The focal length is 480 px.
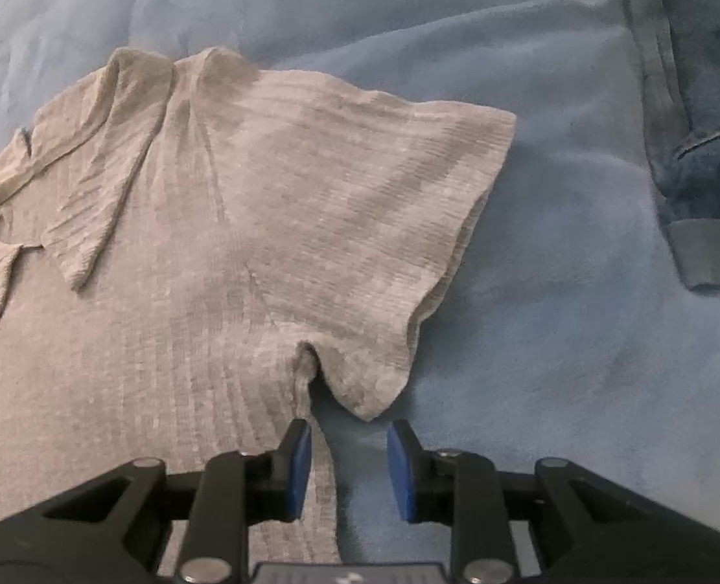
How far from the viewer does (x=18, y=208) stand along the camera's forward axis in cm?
30.8

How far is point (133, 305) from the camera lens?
0.779 ft

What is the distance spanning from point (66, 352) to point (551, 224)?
0.879 ft

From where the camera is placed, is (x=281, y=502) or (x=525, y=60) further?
(x=525, y=60)

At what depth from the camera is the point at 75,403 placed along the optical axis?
9.16 inches

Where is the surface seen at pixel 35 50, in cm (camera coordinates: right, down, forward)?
(-33.3, -25.8, 36.9)

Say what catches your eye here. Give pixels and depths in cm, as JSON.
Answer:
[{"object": "blue blanket", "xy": [529, 291], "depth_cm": 18.3}, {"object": "grey ribbed polo shirt", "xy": [212, 252], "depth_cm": 22.5}]

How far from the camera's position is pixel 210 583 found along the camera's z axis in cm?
5.1

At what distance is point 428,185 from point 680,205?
12.6 centimetres

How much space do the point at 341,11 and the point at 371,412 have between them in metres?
0.223

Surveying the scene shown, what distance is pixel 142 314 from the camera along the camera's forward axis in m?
0.234

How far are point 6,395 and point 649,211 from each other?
0.387 meters

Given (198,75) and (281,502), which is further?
(198,75)

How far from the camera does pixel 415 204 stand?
0.194 meters

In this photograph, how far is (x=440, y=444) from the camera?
18.0 centimetres

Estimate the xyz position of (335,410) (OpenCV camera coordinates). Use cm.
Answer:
(-1.0, 5.0, 19.8)

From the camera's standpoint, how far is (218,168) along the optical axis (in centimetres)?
23.8
